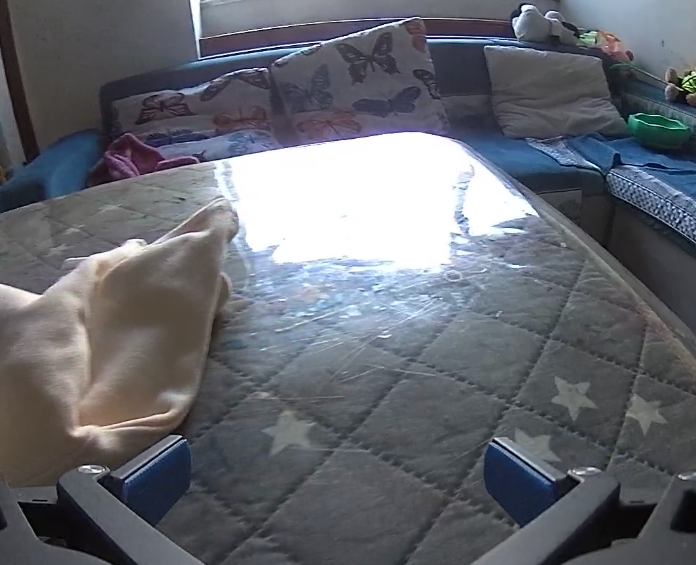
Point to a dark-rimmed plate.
Dark-rimmed plate not found
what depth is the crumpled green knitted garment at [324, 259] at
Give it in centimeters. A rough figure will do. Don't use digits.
Crumpled green knitted garment not visible
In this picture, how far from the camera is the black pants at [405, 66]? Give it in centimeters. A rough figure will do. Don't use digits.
Not in the image
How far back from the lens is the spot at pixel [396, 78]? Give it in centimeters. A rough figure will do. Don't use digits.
One hundred seventy-one centimetres
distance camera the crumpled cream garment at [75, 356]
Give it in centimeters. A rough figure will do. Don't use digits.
Eighteen centimetres
